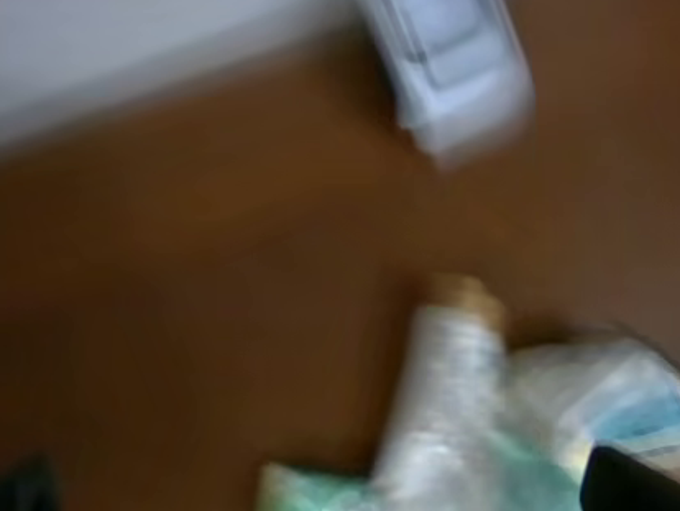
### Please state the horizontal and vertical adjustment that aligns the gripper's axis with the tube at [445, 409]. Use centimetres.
right 9 centimetres, then down 17 centimetres

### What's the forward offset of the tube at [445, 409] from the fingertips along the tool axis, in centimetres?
23 centimetres

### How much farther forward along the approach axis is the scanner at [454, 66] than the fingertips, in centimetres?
35 centimetres

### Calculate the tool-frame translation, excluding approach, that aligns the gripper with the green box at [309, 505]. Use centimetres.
left 1 centimetre, down 25 centimetres

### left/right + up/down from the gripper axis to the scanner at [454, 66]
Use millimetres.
right 95 millimetres, then up 47 millimetres

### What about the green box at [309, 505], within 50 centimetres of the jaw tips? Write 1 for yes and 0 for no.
1

